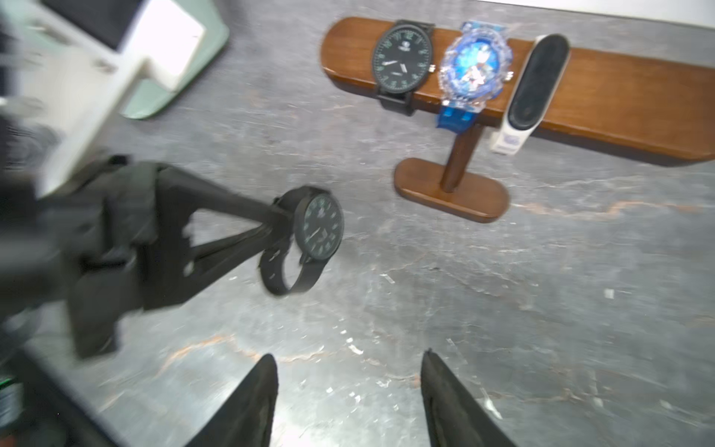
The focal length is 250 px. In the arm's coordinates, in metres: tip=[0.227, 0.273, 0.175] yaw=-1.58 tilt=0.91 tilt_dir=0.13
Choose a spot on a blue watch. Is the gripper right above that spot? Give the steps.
Blue watch: pixel (475, 73)
Spot straight below the gripper: (382, 354)
Gap right in the image ≈ 0.072 m
Gap up in the image ≈ 0.141 m
Image right, in the arm's axes = (cos(yaw), sin(yaw)) = (cos(-1.58), sin(-1.58)) = (-0.009, -1.000)
Image up, in the arm's axes = (-sin(yaw), cos(yaw)) = (1.000, -0.009)
Move = gap right * image right + gap up * image up = 0.072 * (-0.009, -1.000) + 0.141 * (1.000, -0.009) = (0.140, -0.073) m
New position = tip + move = (0.227, 0.273) + (0.140, -0.073) = (0.367, 0.200) m
Length of the move = sqrt(0.140^2 + (-0.073)^2) = 0.158 m
Lined up (within 0.02 m)? 0.158 >= 0.02, so no
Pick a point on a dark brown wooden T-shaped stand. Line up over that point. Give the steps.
Dark brown wooden T-shaped stand: pixel (609, 112)
Spot straight below the gripper: (382, 354)
Gap right in the image ≈ 0.138 m
Gap up in the image ≈ 0.114 m
Image right, in the arm's axes = (cos(yaw), sin(yaw)) = (cos(-1.58), sin(-1.58)) = (-0.009, -1.000)
Image up, in the arm's axes = (-sin(yaw), cos(yaw)) = (1.000, -0.009)
Move = gap right * image right + gap up * image up = 0.138 * (-0.009, -1.000) + 0.114 * (1.000, -0.009) = (0.113, -0.139) m
New position = tip + move = (0.227, 0.273) + (0.113, -0.139) = (0.340, 0.134) m
Length of the move = sqrt(0.113^2 + (-0.139)^2) = 0.179 m
Lined up before moving (within 0.02 m)? 0.179 >= 0.02, so no
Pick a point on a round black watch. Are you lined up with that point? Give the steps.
Round black watch: pixel (403, 67)
Spot straight below the gripper: (382, 354)
Gap right in the image ≈ 0.032 m
Gap up in the image ≈ 0.163 m
Image right, in the arm's axes = (cos(yaw), sin(yaw)) = (cos(-1.58), sin(-1.58)) = (-0.009, -1.000)
Image up, in the arm's axes = (-sin(yaw), cos(yaw)) = (1.000, -0.009)
Move = gap right * image right + gap up * image up = 0.032 * (-0.009, -1.000) + 0.163 * (1.000, -0.009) = (0.163, -0.033) m
New position = tip + move = (0.227, 0.273) + (0.163, -0.033) = (0.390, 0.240) m
Length of the move = sqrt(0.163^2 + (-0.033)^2) = 0.166 m
Lined up (within 0.02 m)? 0.166 >= 0.02, so no
